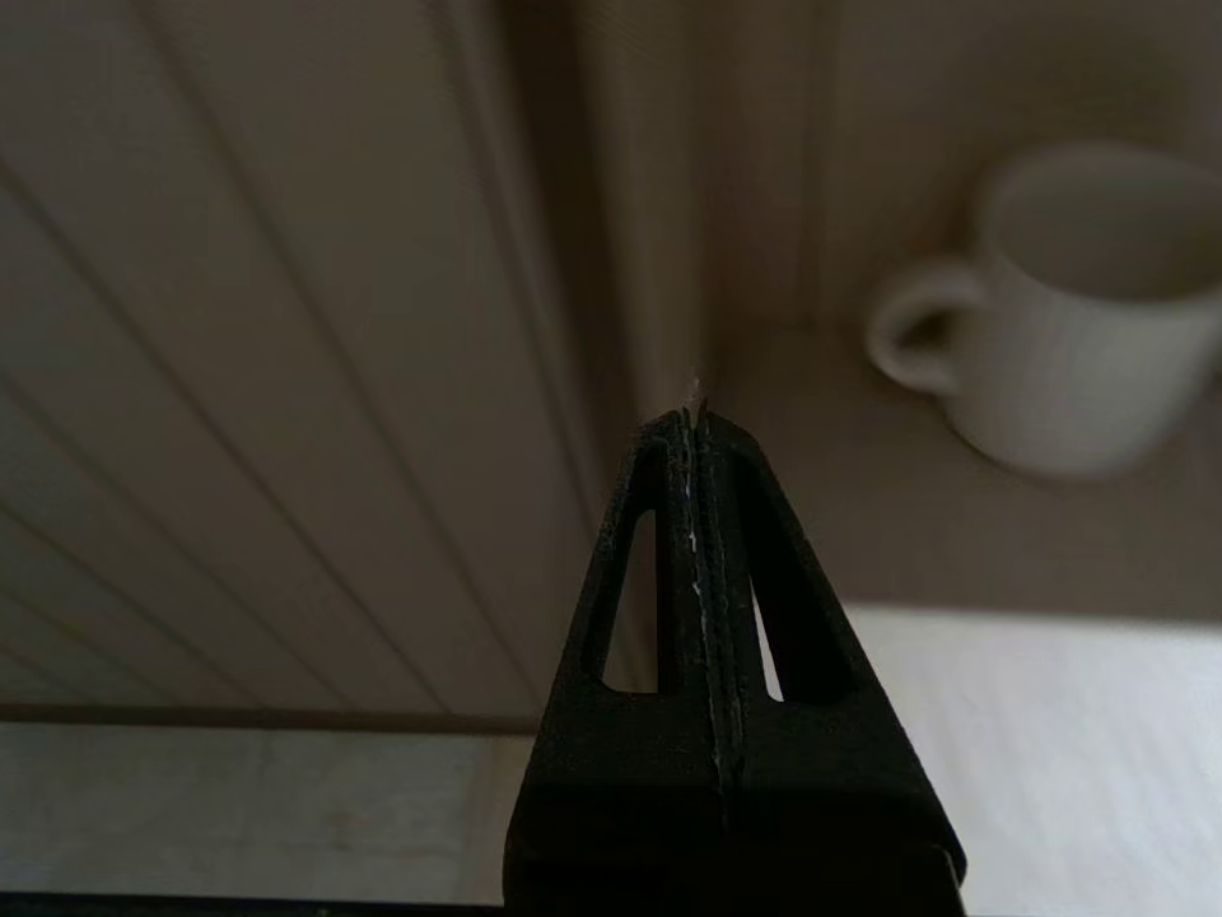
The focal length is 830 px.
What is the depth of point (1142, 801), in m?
0.27
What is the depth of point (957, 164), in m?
0.35
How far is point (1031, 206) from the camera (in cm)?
33.4
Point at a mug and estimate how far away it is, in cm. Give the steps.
Location: (1105, 237)
Opposite edges: (963, 436), (1190, 164)
Size in the image = √((1190 - 963)² + (436 - 164)²) = 354 px
Physical size ≈ 13.5 cm
Depth = focal length · physical size / size in the image = 830 · 13.5 / 354 = 31.7 cm
